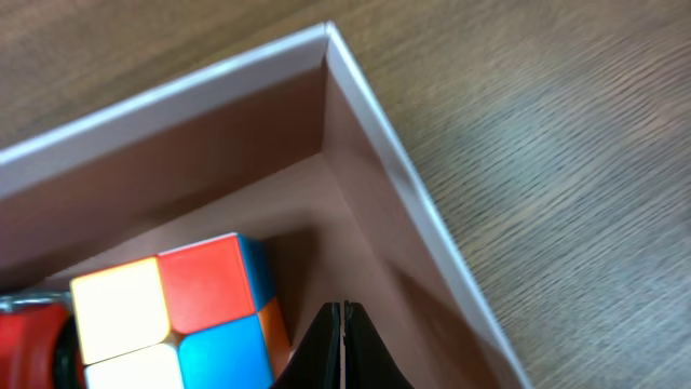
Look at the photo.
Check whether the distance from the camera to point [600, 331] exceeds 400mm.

No.

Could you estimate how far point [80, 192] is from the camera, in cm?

10.2cm.

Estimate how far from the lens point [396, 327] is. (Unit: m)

0.153m.

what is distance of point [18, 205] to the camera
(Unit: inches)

3.7in.

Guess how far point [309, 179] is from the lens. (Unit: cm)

16.1cm.

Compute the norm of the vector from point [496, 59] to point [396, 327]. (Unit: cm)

14.2cm.

